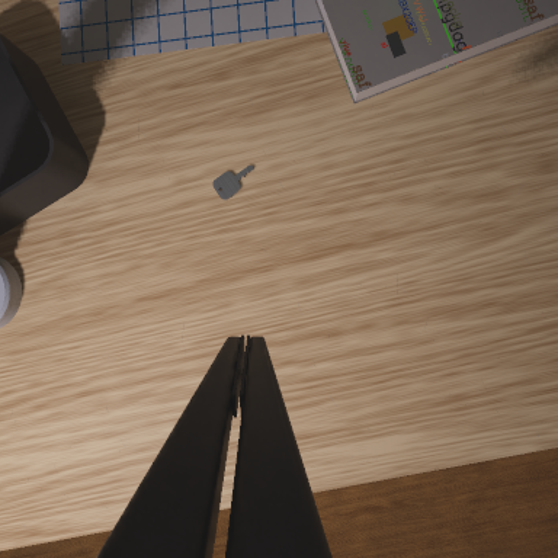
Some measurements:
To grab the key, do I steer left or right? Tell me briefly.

Left.

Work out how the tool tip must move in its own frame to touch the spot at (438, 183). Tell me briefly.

Move 185 millimeters to the right, 44 millimeters up and 261 millimeters forward.

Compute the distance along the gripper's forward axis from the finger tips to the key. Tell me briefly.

280 millimeters or so.

